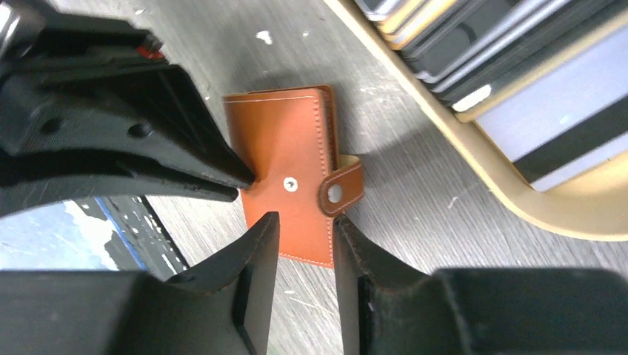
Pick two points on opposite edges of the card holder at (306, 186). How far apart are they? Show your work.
Physical span ≈ 10.3 cm
Edge pixels: (284, 89), (317, 264)
Span in pixels = √((317 − 284)² + (264 − 89)²) = 178 px
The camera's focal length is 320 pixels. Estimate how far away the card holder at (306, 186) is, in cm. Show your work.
Depth = focal length × physical span ÷ span in pixels = 320 × 10.3 ÷ 178 = 18.5 cm
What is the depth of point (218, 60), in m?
0.207
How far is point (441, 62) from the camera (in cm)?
13.0
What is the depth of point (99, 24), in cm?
13.5
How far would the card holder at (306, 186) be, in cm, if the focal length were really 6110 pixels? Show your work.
Depth = focal length × physical span ÷ span in pixels = 6110 × 10.3 ÷ 178 = 353.6 cm
